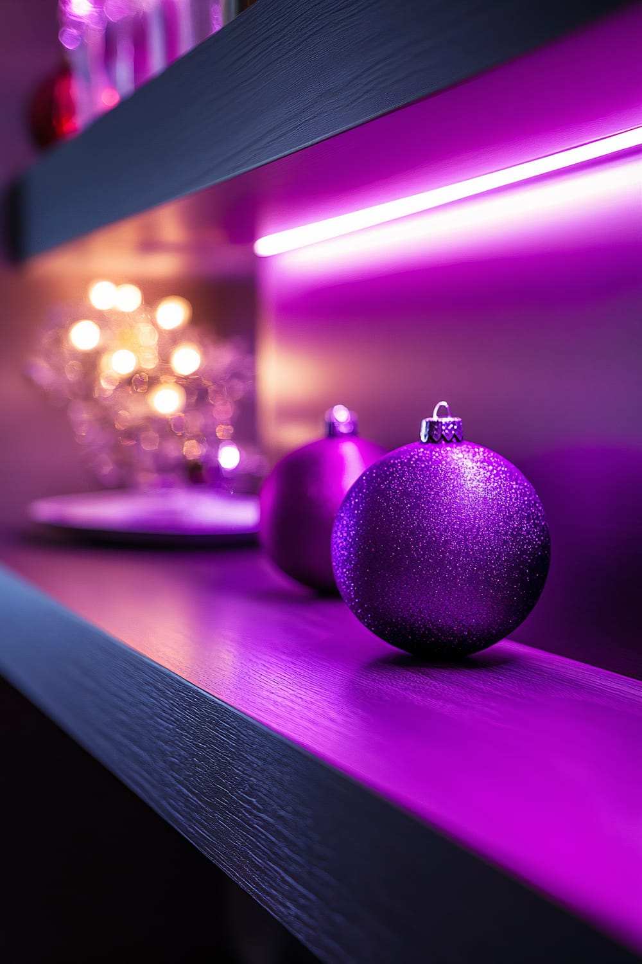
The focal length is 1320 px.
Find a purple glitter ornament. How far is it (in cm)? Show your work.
Location: (442, 545)
Endpoints: (436, 657), (445, 404)
Size in the image = √((445 - 436)² + (657 - 404)²) = 253 px
Actual size ≈ 9.3 cm
Depth = focal length · actual size / size in the image = 1320 · 9.3 / 253 = 48.5 cm
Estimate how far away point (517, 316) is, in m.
0.555
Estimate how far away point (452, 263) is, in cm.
58.7
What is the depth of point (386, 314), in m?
0.632
